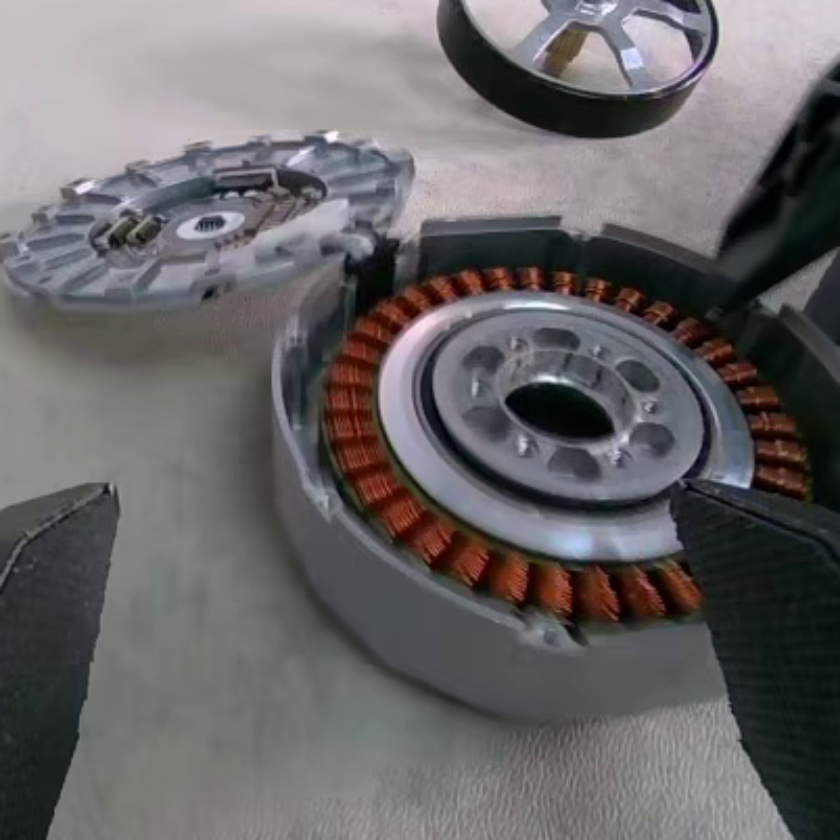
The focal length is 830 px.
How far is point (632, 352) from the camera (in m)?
0.12
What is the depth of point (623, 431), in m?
0.11
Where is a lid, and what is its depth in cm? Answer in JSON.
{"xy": [199, 235], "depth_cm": 14.8}
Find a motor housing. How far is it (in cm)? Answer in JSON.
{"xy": [558, 496], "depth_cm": 10.5}
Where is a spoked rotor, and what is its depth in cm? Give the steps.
Position in the image: (584, 24)
Opposite edges: (439, 33), (717, 33)
Apparent span = 717 - 439 = 278 px
True span ≈ 6.5 cm
Distance = focal length × true span / apparent span = 830 × 6.5 / 278 = 19.4 cm
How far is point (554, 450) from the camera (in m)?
0.11
